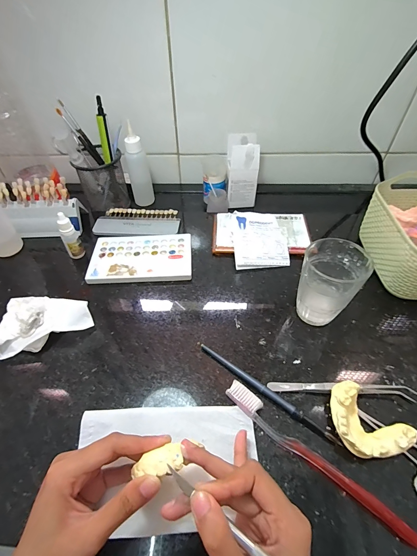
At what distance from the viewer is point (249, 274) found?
43.2cm

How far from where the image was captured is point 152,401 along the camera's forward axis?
0.987ft

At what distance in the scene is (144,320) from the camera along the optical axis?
0.373m

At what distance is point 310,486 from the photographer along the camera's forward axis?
0.252 m

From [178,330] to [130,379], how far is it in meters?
0.085

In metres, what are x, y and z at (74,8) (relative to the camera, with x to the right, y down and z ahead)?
(-0.261, -0.517, 0.581)

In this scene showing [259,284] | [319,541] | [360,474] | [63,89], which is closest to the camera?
[319,541]

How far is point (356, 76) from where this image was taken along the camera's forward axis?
2.114 ft

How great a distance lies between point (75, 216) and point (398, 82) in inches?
23.31

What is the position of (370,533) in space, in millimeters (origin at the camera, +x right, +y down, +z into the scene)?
(131, 207, 228)

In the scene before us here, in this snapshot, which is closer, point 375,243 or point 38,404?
point 38,404

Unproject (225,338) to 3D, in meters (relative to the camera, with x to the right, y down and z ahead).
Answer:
(0.020, 0.076, 0.356)

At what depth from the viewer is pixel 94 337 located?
0.358 meters

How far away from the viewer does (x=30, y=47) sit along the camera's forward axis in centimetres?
56.4

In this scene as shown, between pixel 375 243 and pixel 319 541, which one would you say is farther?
pixel 375 243

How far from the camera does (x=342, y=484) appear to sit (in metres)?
0.247

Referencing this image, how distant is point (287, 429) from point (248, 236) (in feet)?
0.876

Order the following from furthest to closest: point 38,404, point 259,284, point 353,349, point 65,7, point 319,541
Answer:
point 65,7
point 259,284
point 353,349
point 38,404
point 319,541

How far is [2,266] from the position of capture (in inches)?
17.56

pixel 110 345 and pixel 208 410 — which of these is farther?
pixel 110 345

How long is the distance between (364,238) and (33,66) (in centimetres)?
68.8

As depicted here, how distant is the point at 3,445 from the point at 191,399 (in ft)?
0.637

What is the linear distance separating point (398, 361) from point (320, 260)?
0.142m
